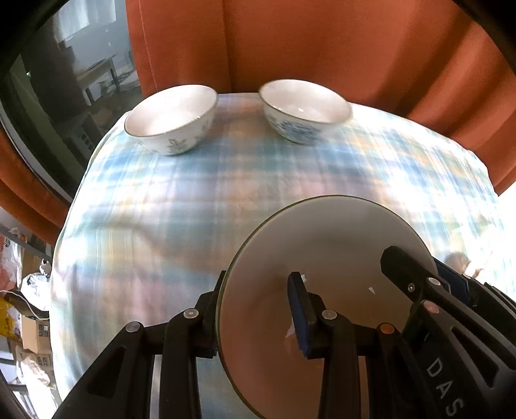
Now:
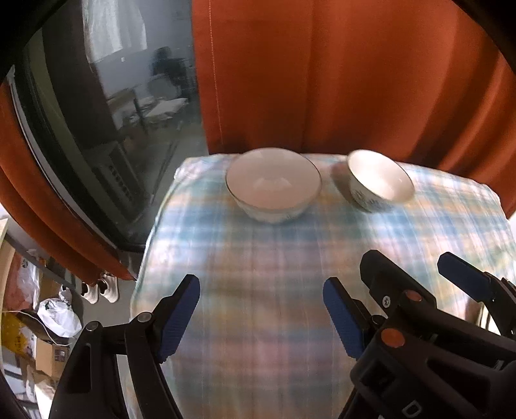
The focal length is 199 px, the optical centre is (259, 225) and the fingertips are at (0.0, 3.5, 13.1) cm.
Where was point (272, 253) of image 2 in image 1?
[166, 186]
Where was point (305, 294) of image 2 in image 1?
[190, 228]
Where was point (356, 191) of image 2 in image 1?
[268, 116]
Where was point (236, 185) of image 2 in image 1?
[132, 122]
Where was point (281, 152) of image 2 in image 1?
[185, 87]
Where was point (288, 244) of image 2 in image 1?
[184, 176]
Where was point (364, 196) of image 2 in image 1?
[276, 120]
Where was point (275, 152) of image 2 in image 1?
[179, 88]
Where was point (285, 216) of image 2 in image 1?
[169, 142]
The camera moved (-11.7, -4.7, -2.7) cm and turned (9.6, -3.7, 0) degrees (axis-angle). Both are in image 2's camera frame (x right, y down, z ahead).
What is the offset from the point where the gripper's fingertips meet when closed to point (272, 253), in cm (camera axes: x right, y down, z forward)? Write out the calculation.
Match in image 1: (166, 186)
Lens distortion: too large to triangulate
Depth ≈ 26.2 cm
Right of the camera ≈ 1.6 cm
Down from the camera ≈ 3.8 cm
Offset = (right, down, depth) − fingertips = (1.6, 3.8, 26.2) − (0.0, 3.5, 13.1) = (1.6, 0.3, 13.1) cm
Would the fingertips close on that exact spot? no
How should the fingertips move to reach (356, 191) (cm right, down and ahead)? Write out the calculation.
Match in image 1: (268, 116)
Lens distortion: too large to triangulate
Depth ≈ 26.6 cm
Right of the camera ≈ 14.2 cm
Down from the camera ≈ -4.9 cm
Offset = (right, down, depth) − fingertips = (14.2, -4.9, 26.6) − (0.0, 3.5, 13.1) = (14.2, -8.4, 13.5) cm
Would the fingertips close on that exact spot? no
